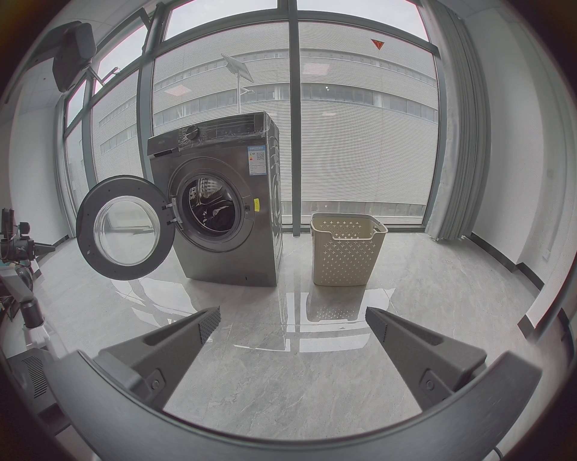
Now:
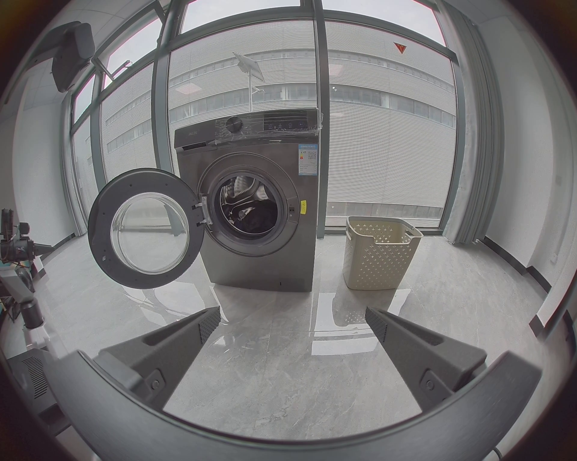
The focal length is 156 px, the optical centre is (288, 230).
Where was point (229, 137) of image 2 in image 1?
[189, 144]
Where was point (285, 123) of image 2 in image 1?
[235, 128]
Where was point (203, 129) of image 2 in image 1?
[169, 138]
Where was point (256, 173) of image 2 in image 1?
[214, 175]
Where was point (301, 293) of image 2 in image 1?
[267, 288]
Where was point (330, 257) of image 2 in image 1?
[302, 254]
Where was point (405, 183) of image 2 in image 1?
[383, 180]
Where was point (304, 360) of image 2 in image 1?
[259, 351]
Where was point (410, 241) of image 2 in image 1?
[373, 237]
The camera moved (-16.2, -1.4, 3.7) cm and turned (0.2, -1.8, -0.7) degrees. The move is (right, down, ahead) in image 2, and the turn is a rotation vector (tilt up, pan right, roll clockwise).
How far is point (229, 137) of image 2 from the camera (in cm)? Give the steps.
In image 1: (189, 144)
Lens distortion: too large to triangulate
Depth ≈ 48.2 cm
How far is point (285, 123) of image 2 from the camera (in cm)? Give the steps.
In image 1: (235, 128)
Lens distortion: too large to triangulate
Depth ≈ 45.5 cm
